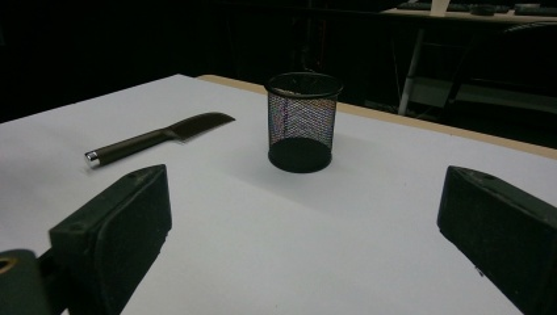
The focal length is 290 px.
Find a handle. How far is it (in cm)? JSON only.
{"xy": [107, 154], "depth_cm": 35.0}
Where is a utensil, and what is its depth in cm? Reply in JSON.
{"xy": [201, 122], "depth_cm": 45.6}
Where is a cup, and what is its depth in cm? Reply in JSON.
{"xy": [293, 122], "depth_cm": 31.2}
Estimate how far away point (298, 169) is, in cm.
34.4
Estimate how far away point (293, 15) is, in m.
1.195
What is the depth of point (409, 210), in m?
0.289
